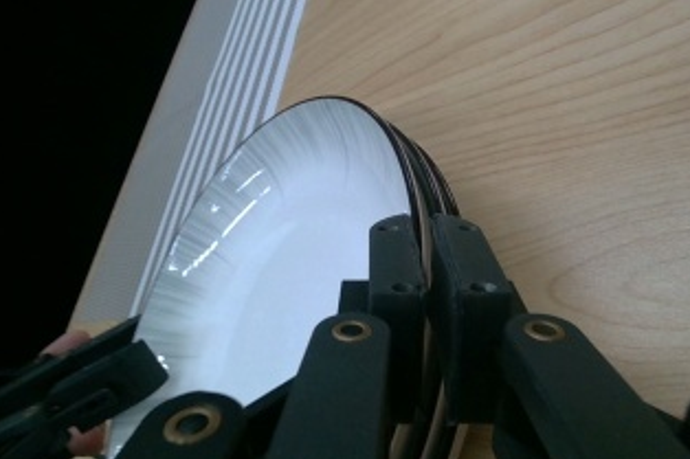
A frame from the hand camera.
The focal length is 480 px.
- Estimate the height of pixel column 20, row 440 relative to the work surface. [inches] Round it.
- Its height is 3 inches.
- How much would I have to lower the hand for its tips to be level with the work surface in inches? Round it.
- The tips are 2 inches up.
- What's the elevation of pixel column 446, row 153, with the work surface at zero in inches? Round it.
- It's 0 inches up.
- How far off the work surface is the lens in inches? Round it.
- The camera is at 5 inches.
